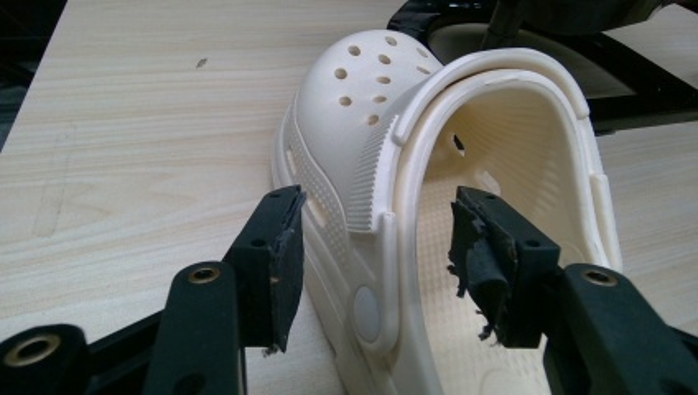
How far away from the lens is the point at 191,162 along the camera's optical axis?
213mm

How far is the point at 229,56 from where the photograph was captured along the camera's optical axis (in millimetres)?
296

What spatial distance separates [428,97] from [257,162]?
0.480 ft

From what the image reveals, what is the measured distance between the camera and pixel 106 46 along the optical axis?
0.283 m

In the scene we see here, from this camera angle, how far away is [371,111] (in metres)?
0.160

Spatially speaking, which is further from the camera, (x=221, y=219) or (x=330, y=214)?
(x=221, y=219)

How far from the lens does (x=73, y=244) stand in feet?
0.555

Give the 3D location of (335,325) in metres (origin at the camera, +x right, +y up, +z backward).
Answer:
(-0.006, -0.051, -0.144)

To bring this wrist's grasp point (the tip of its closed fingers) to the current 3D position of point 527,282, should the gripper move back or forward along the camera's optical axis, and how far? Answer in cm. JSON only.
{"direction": "back", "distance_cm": 4.0}

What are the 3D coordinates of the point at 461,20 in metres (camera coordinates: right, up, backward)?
(0.121, 0.191, -0.382)

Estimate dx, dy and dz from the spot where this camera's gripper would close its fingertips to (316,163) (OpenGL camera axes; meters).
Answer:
(-0.024, 0.022, -0.042)

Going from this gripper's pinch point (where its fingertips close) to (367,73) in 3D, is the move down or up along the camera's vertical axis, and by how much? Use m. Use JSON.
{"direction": "up", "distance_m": 0.069}

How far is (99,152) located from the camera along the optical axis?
20.9 centimetres

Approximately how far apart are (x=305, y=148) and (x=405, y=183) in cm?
8.0

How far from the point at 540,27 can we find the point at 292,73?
180 millimetres

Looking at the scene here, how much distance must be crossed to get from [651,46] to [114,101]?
22.11 inches

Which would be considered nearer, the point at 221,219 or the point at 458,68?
the point at 458,68

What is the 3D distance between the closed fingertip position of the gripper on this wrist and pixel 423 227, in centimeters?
8.6

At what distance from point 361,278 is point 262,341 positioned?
0.096 ft

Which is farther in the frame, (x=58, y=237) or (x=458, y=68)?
(x=58, y=237)

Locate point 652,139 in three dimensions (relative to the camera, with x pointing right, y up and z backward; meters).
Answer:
(0.249, 0.048, -0.290)

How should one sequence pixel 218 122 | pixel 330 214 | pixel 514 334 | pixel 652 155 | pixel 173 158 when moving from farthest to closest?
pixel 652 155, pixel 218 122, pixel 173 158, pixel 330 214, pixel 514 334

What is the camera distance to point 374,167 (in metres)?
0.096

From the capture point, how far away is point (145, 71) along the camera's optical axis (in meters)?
0.268

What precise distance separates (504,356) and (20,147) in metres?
0.279

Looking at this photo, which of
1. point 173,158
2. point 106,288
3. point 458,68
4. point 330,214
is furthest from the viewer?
point 173,158

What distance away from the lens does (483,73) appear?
0.114 meters
